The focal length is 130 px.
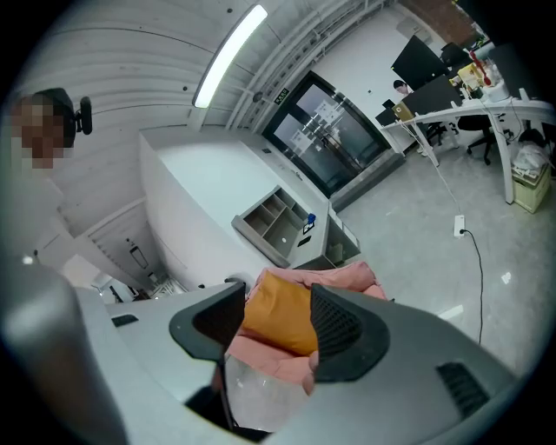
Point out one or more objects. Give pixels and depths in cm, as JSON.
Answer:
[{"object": "cushion", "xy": [278, 318], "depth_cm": 58.4}]

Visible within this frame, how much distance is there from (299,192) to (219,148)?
5.038 ft

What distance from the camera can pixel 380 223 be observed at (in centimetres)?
150.1

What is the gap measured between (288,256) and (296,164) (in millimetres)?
2629

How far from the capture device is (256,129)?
8.635 ft

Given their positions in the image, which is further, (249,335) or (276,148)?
(276,148)

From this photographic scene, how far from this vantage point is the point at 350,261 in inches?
58.82

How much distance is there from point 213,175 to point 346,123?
9.283 feet

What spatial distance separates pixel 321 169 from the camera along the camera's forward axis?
9.792 feet

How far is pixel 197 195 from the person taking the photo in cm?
103.1

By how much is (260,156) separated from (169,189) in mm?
1643

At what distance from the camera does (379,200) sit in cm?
185.2

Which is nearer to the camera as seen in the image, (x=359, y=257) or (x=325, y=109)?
(x=359, y=257)

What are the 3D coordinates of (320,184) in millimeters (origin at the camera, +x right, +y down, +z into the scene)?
(1072, -924, 3170)

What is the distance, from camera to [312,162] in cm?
298.5

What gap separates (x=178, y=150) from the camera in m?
1.126

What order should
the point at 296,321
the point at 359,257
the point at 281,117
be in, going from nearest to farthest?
the point at 296,321 → the point at 359,257 → the point at 281,117

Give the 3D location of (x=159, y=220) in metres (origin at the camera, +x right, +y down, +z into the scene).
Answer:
(-1.837, -0.012, 1.627)
